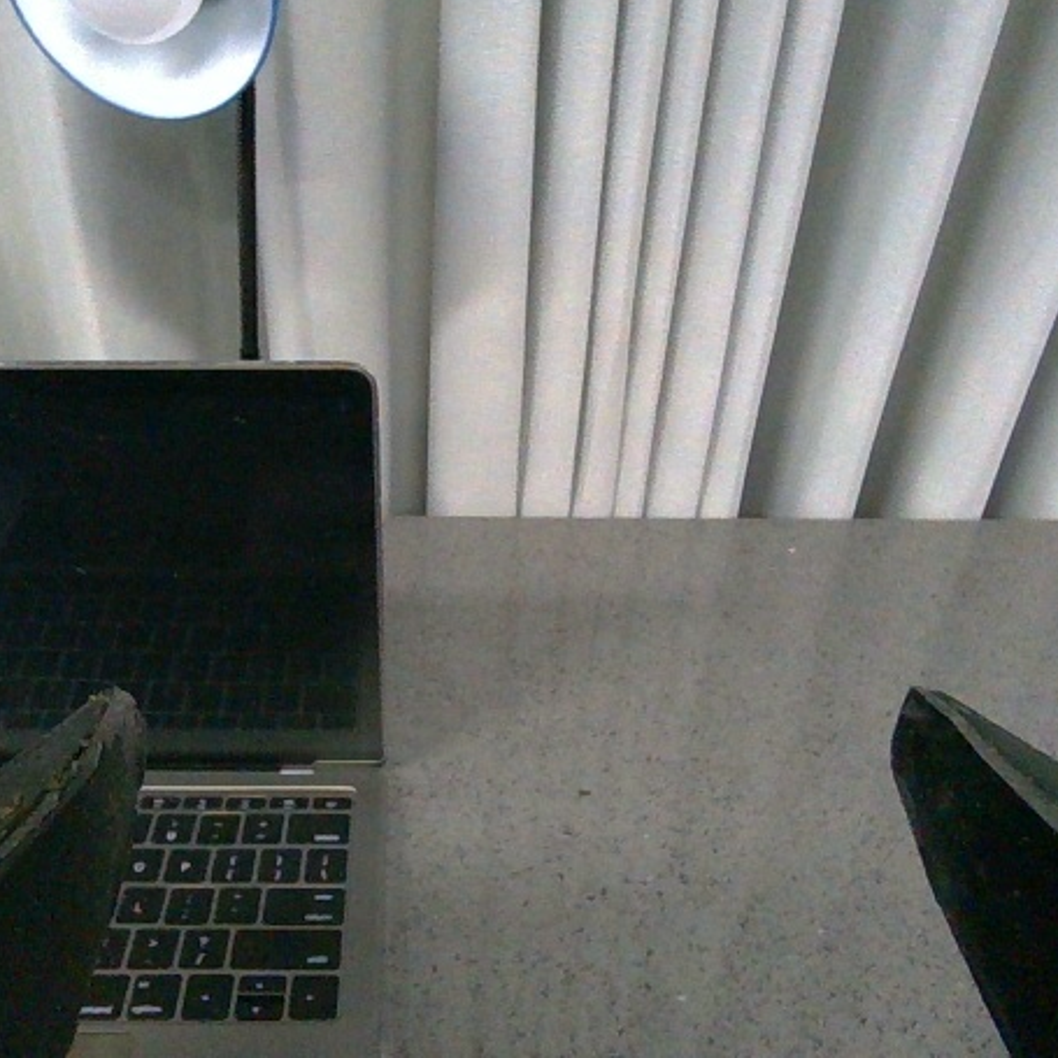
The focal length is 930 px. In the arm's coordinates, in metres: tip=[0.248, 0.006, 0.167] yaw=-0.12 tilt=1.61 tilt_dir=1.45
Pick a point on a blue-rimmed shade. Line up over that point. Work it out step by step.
Blue-rimmed shade: at (173, 80)
Going straight down, the gripper lands: below the picture
Gap right in the picture ≈ -0.113 m
Gap up in the picture ≈ 0.350 m
Picture right, in the arm's axes = (cos(yaw), sin(yaw)) = (cos(-0.12), sin(-0.12)) = (0.993, -0.120)
Picture up, in the arm's axes = (-sin(yaw), cos(yaw)) = (0.120, 0.993)
Move = gap right · picture right + gap up · picture up = -0.113 · (0.993, -0.120) + 0.350 · (0.120, 0.993) = (-0.070, 0.361) m
New position = tip + move = (0.248, 0.006) + (-0.070, 0.361) = (0.178, 0.367) m
Length of the move = √((-0.070)² + 0.361²) = 0.368 m
Lined up before the move (within 0.02 m)? 0.368 ≥ 0.02, so no
